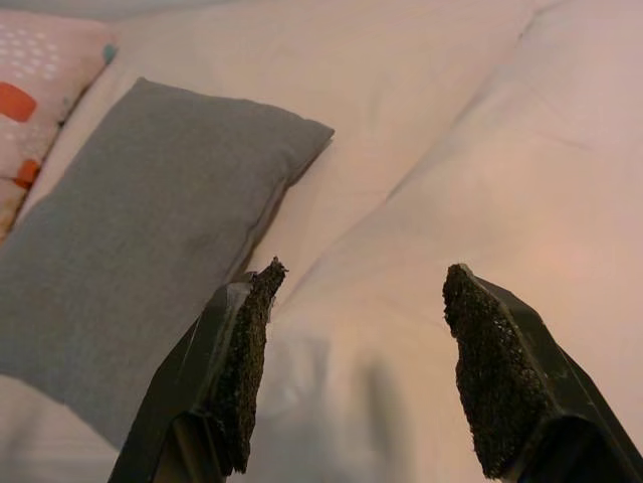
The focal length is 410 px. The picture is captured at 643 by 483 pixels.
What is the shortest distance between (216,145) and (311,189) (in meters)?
0.128

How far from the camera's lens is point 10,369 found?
1.162 ft

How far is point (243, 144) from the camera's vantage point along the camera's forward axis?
451 millimetres

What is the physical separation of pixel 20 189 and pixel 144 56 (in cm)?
35.5

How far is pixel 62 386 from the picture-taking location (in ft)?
1.102

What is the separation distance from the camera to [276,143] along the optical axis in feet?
1.549

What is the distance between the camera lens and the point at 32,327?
346 mm

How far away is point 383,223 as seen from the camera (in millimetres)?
306

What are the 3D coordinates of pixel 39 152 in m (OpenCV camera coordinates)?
(-0.439, -0.130, 0.628)

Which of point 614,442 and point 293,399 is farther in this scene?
point 293,399

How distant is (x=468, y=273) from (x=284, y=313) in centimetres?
19.4

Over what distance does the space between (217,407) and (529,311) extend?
65mm

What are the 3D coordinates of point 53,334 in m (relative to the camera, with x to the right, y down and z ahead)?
(-0.227, 0.082, 0.342)

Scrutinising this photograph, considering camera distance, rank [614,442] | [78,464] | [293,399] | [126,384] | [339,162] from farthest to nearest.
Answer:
1. [339,162]
2. [78,464]
3. [126,384]
4. [293,399]
5. [614,442]

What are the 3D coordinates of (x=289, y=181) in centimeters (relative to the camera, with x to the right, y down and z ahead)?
(-4.2, -6.9, 51.1)

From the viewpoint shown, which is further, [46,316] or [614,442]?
[46,316]

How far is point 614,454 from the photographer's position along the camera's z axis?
0.062m

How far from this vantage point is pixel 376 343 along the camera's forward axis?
0.235 m

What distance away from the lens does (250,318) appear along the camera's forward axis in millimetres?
86

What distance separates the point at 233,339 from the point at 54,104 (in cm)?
75.8

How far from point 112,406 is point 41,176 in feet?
1.499

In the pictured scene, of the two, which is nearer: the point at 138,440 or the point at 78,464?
the point at 138,440

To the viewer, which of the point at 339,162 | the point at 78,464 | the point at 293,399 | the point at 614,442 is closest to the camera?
the point at 614,442
